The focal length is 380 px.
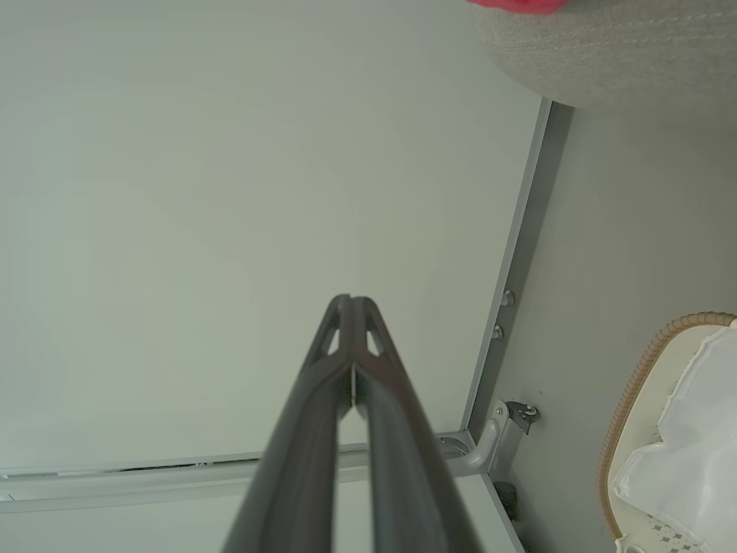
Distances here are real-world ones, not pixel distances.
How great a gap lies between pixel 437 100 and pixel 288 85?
0.23m

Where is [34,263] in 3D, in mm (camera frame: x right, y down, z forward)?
(-562, -23, 583)

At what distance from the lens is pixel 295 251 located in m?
0.68

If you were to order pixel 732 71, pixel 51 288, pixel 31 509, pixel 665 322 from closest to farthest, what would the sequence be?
pixel 732 71 < pixel 665 322 < pixel 51 288 < pixel 31 509

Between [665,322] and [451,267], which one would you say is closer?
[665,322]

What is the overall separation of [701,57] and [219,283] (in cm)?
66.5

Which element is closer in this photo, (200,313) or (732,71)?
(732,71)

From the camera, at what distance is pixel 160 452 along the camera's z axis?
0.85 metres

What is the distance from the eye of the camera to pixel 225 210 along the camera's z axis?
2.017ft

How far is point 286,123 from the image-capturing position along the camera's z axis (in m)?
0.57

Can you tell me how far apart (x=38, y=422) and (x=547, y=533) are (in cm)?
109.1

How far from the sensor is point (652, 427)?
0.42 meters

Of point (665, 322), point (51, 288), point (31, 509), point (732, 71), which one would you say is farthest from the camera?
point (31, 509)

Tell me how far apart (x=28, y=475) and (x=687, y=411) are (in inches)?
48.39

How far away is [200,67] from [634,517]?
779 millimetres

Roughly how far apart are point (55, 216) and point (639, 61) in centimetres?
73.1

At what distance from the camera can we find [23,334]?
2.094ft

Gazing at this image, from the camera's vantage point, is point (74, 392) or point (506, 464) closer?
point (74, 392)

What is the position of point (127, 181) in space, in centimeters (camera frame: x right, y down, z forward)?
(-37.7, -14.8, 55.8)

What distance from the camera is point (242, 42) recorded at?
51.5cm

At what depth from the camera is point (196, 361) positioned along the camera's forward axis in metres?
0.74

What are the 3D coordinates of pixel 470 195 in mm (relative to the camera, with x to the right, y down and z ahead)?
(181, -145, 692)

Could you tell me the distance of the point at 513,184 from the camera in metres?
0.70
